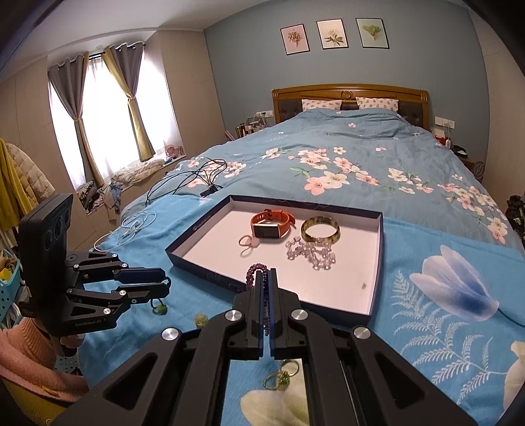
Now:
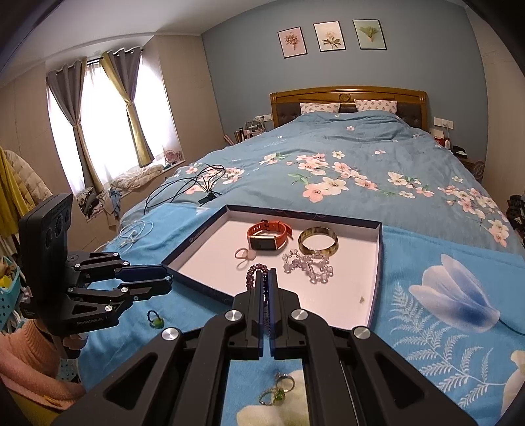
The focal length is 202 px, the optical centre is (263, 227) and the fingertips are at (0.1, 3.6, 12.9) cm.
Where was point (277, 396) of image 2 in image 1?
[282, 380]
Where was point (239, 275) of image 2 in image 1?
[243, 261]
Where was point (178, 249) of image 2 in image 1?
[182, 237]
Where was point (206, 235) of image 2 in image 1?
[210, 224]
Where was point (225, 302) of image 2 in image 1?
[230, 287]
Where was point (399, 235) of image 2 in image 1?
[400, 226]
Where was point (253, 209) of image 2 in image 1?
[256, 199]
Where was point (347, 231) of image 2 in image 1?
[348, 220]
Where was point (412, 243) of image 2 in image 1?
[413, 234]
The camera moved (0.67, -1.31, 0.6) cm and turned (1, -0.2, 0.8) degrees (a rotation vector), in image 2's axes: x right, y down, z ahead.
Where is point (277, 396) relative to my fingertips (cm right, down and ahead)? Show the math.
Match in image 1: (282, 380)
Lens distortion: too large to triangulate
Estimated depth ≈ 13.7 cm
Right of the camera ≈ 1.3 cm
Down from the camera ≈ 15.7 cm
Offset = (right, down, depth) - fingertips = (1.3, 15.7, 13.7) - (0.1, 3.6, 12.9) = (1.2, 12.1, 0.8) cm
Between the fingers? no
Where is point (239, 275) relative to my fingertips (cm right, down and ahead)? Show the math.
Match in image 1: (243, 261)
Lens distortion: small
With the camera's turn undone = (243, 261) rotated by (-1, 0.2, -0.8) degrees = (244, 265)
Parallax in y = 265 - 275 = -10 px
Pixels from centre = 265 - 227 = 38 px
Depth = (focal length · move down - pixels from centre · move ahead) / parallax = (202 · (-1.31) - 38 · 0.6) / (-10) = (-264.62 - 22.8) / (-10) = -287.42 / (-10) = 28.7 cm
Right of the camera ≈ -3.6 cm
Down from the camera ≈ 7.0 cm
Offset = (right, down, depth) - fingertips = (-3.6, 7.0, 28.7) - (0.1, 3.6, 12.9) = (-3.7, 3.4, 15.8) cm
Between the fingers? no
